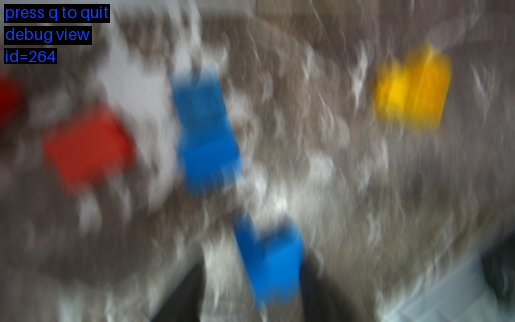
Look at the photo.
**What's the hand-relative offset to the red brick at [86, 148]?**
4.0 inches to the left, 1.7 inches up, 1.7 inches forward

